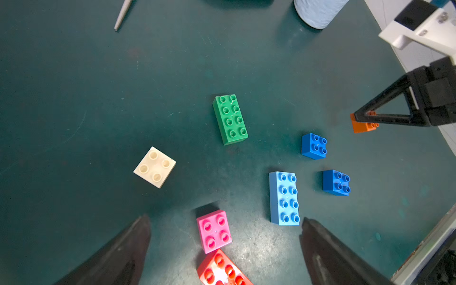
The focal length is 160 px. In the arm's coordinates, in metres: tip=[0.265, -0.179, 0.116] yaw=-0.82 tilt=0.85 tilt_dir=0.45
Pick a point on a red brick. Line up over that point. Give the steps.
Red brick: at (222, 271)
Where the gripper would land: (197, 213)
Offset right in the picture ≈ 0.026 m
Offset up in the picture ≈ -0.051 m
Picture right, in the arm's axes = (cos(yaw), sin(yaw)) = (cos(-0.82), sin(-0.82)) = (0.682, -0.731)
Picture up, in the arm's axes = (-sin(yaw), cos(yaw)) = (0.731, 0.682)
Move = offset right × picture right + offset up × picture up = 0.026 × (0.682, -0.731) + (-0.051) × (0.731, 0.682) = (-0.020, -0.054) m
Goal = tip + move = (0.265, -0.179) + (-0.020, -0.054) = (0.245, -0.233) m
Length of the move = √((-0.020)² + (-0.054)²) = 0.058 m
Lined up before moving (within 0.02 m)? 0.058 ≥ 0.02, so no
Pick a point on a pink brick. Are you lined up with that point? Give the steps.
Pink brick: at (214, 231)
Where the gripper would land: (197, 213)
Offset right in the picture ≈ 0.015 m
Offset up in the picture ≈ -0.016 m
Picture right, in the arm's axes = (cos(yaw), sin(yaw)) = (cos(-0.82), sin(-0.82)) = (0.682, -0.731)
Picture up, in the arm's axes = (-sin(yaw), cos(yaw)) = (0.731, 0.682)
Move = offset right × picture right + offset up × picture up = 0.015 × (0.682, -0.731) + (-0.016) × (0.731, 0.682) = (-0.001, -0.022) m
Goal = tip + move = (0.265, -0.179) + (-0.001, -0.022) = (0.264, -0.201) m
Length of the move = √((-0.001)² + (-0.022)²) = 0.022 m
Lined up (within 0.02 m)? 0.022 ≥ 0.02, so no
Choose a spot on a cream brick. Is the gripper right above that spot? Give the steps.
Cream brick: at (154, 167)
Where the gripper would land: (197, 213)
Offset right in the picture ≈ -0.052 m
Offset up in the picture ≈ 0.046 m
Picture right, in the arm's axes = (cos(yaw), sin(yaw)) = (cos(-0.82), sin(-0.82)) = (0.682, -0.731)
Picture up, in the arm's axes = (-sin(yaw), cos(yaw)) = (0.731, 0.682)
Move = offset right × picture right + offset up × picture up = -0.052 × (0.682, -0.731) + 0.046 × (0.731, 0.682) = (-0.002, 0.069) m
Goal = tip + move = (0.265, -0.179) + (-0.002, 0.069) = (0.263, -0.110) m
Length of the move = √((-0.002)² + 0.069²) = 0.069 m
Lined up (within 0.02 m)? 0.069 ≥ 0.02, so no
